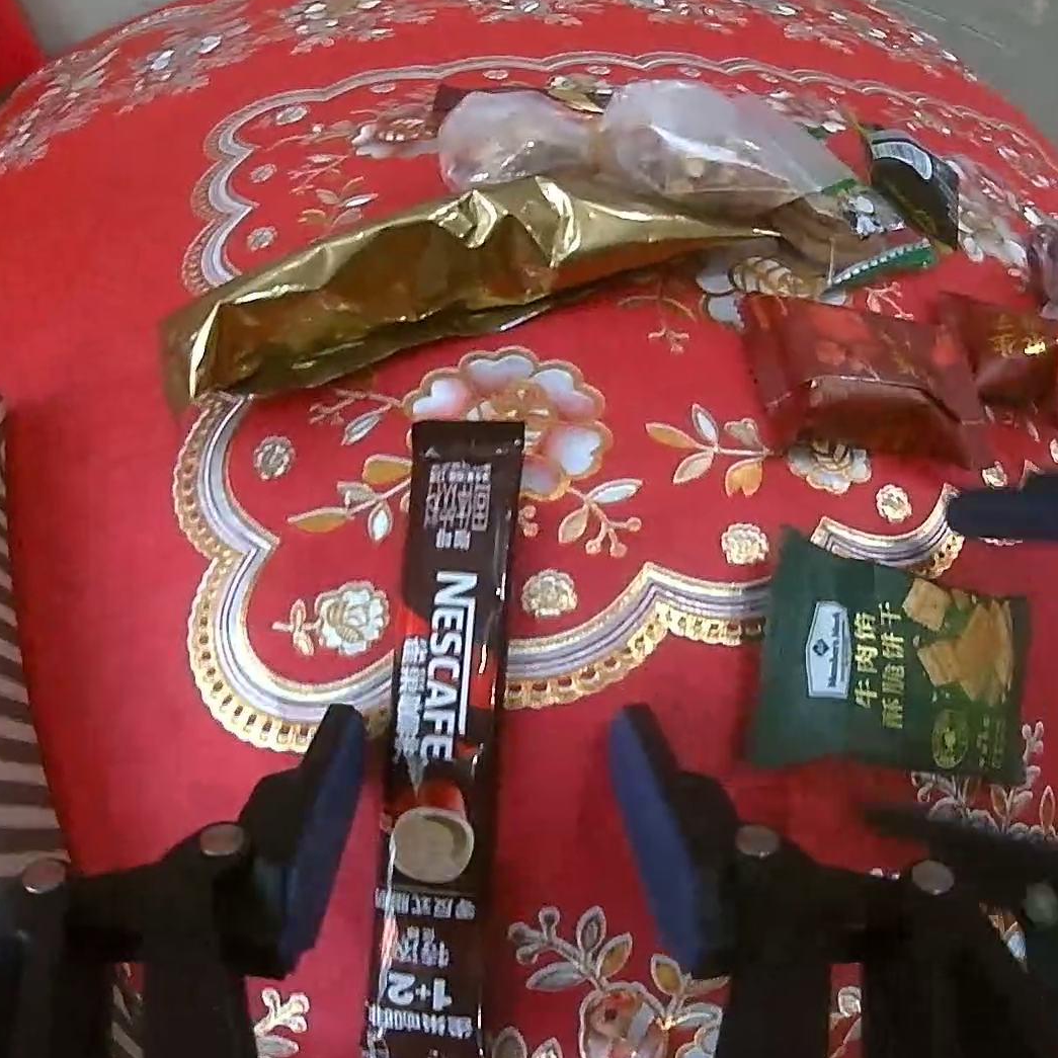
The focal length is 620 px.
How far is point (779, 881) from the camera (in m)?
0.067
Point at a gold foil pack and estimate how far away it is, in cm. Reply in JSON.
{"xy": [489, 257], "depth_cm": 14.4}
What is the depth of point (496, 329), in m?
0.161
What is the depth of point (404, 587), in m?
0.129
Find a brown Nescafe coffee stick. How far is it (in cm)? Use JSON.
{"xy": [421, 1030], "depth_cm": 9.6}
